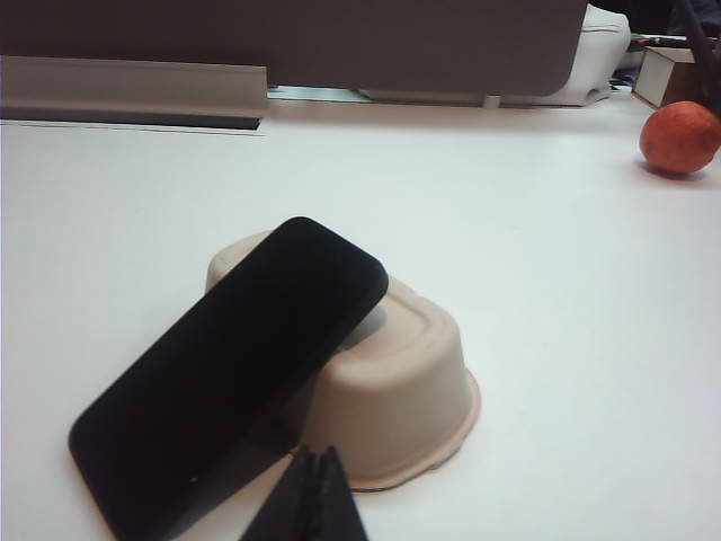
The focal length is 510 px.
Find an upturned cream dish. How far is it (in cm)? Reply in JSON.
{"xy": [399, 395], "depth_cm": 23.2}
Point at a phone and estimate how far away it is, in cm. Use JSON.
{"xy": [231, 378], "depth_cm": 23.5}
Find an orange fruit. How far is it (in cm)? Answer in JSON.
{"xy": [681, 136], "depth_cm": 54.3}
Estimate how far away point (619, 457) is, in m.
0.260
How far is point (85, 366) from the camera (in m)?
0.296
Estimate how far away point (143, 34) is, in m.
0.696
